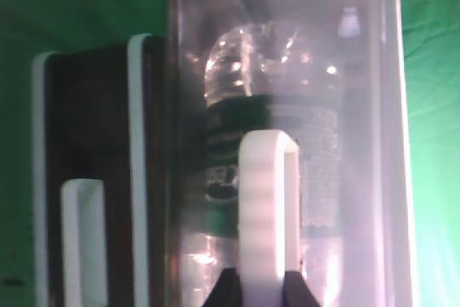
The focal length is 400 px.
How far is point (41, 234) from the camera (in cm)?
31.9
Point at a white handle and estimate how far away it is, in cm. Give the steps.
Position in the image: (84, 243)
Opposite edges: (63, 248), (106, 246)
Size in pixels = sqrt((106 - 63)**2 + (248 - 246)**2) = 43 px
Physical size ~ 3.2 cm
Distance = focal length * physical size / size in pixels = 400 * 3.2 / 43 = 29.8 cm
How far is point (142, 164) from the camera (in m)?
0.30
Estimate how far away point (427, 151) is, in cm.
46.6
